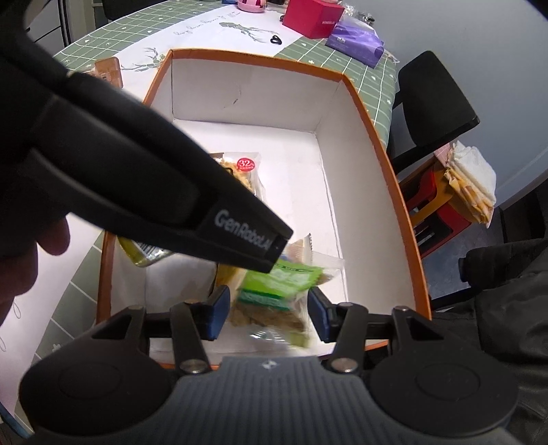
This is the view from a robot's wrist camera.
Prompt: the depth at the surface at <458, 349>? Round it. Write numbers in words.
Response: Five centimetres.

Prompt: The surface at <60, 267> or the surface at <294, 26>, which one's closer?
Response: The surface at <60, 267>.

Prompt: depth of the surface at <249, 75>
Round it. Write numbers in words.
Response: Twenty-six centimetres.

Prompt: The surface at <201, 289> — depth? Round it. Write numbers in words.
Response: Twenty-four centimetres.

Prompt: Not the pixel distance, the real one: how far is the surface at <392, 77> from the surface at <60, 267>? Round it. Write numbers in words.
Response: Eighty-three centimetres.

